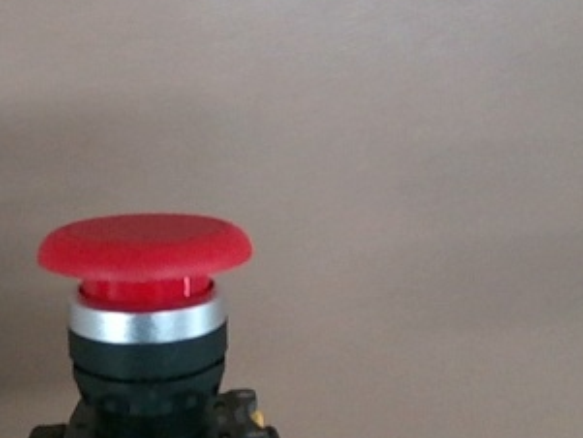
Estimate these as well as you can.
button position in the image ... 148,299
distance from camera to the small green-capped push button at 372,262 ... Not visible
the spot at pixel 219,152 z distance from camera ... 12.0 inches
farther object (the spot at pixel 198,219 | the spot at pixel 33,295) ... The spot at pixel 33,295
